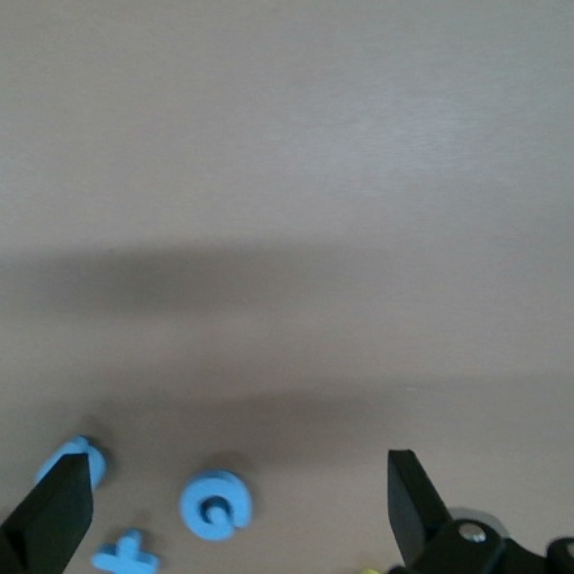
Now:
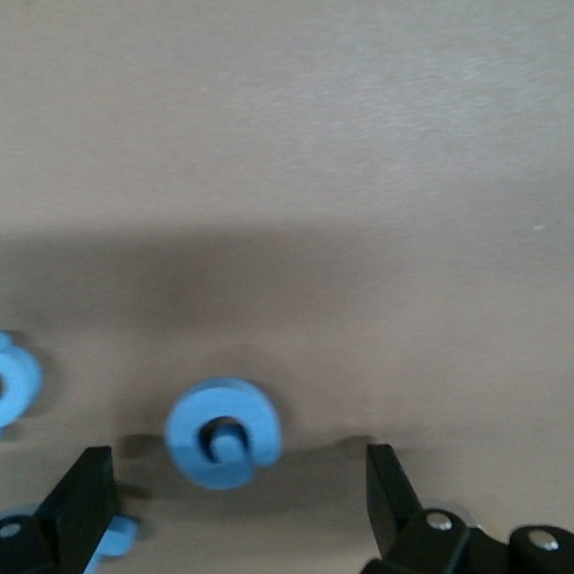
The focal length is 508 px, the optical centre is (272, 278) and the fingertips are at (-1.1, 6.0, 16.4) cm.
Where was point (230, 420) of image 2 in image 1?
[219, 498]
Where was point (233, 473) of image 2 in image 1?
[221, 530]
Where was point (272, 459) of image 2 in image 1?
[246, 523]
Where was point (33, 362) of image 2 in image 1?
[100, 456]
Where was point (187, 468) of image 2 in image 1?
[192, 525]
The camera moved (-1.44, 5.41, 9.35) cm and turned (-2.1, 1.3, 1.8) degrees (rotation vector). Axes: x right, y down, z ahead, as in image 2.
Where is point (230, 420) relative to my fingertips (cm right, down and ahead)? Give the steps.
Match in image 1: (219, 498)
Lens distortion: small
Corrected for the turn = (219, 498) rotated by (2.1, -1.3, -1.8) degrees = (215, 478)
Disparity in y = 478 - 420 = 58 px
Pixels from centre = 478 - 278 = 200 px
Depth = (focal length × move down - pixels from centre × move ahead) / disparity = (508 × 5.41 - 200 × 9.35) / 58 = (2748.28 - 1870) / 58 = 878.28 / 58 = 15.1 cm
Right of the camera = (x - centre x) × depth / focal length = (230 - 272) × 15.1 / 508 = -1.2 cm
Down from the camera = (y - centre y) × depth / focal length = (420 - 278) × 15.1 / 508 = 4.2 cm
From the fingertips = (right, down, depth) - fingertips = (-1.2, 4.2, 15.1) - (-1.1, 6.0, 16.4) = (-0.1, -1.8, -1.3) cm
If I closed now, would that point be between the fingertips? no
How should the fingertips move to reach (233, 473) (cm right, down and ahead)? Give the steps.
Match in image 1: (221, 530)
Lens distortion: small, but there's too little parallax to triangulate reliably
Depth by eye ≈ 14.5 cm
Right of the camera = (x - centre x) × depth / focal length = (233 - 272) × 14.5 / 508 = -1.1 cm
Down from the camera = (y - centre y) × depth / focal length = (473 - 278) × 14.5 / 508 = 5.6 cm
From the fingertips = (right, down, depth) - fingertips = (-1.1, 5.6, 14.5) - (-1.1, 6.0, 16.4) = (0.0, -0.4, -1.9) cm
If I closed now, would that point be between the fingertips? yes
